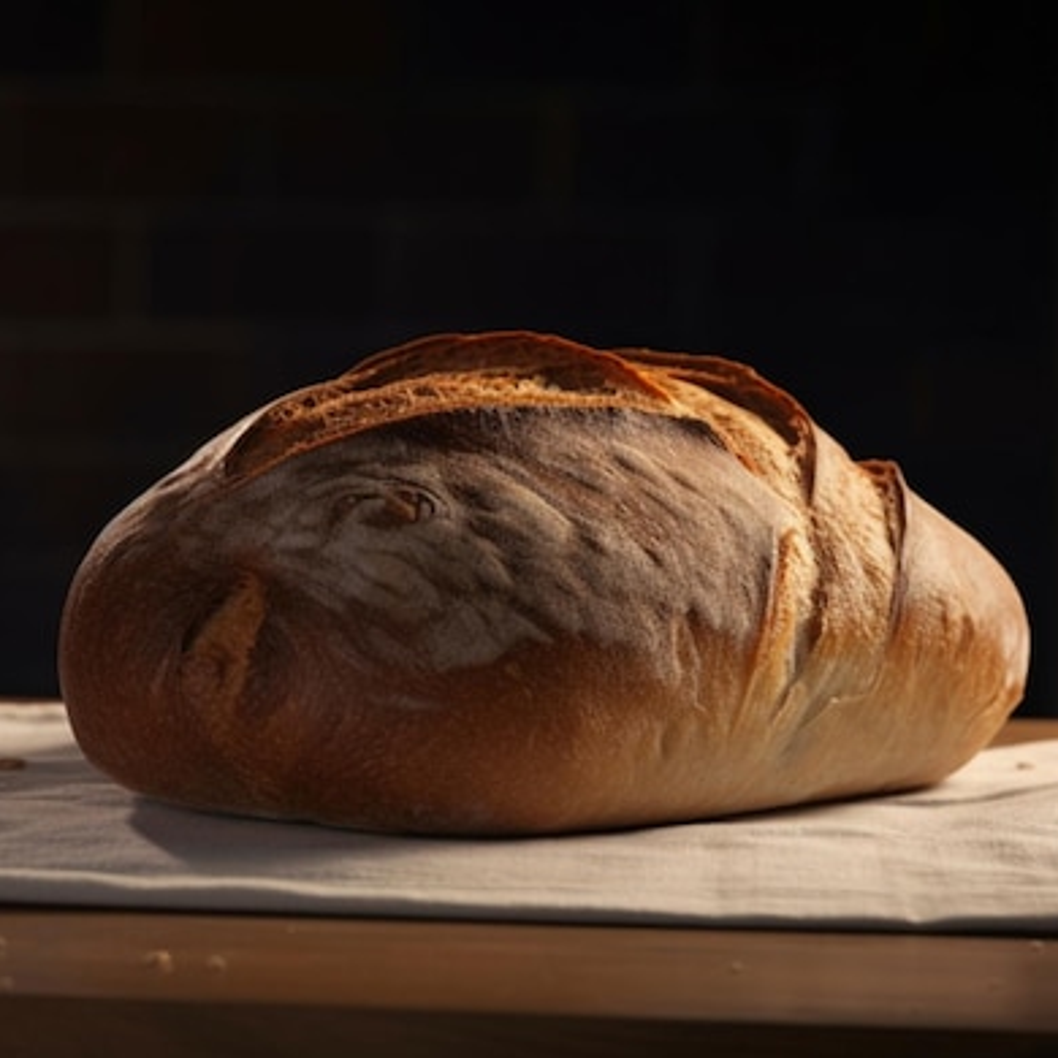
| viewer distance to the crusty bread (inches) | 43 |
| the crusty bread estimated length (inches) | 10 |
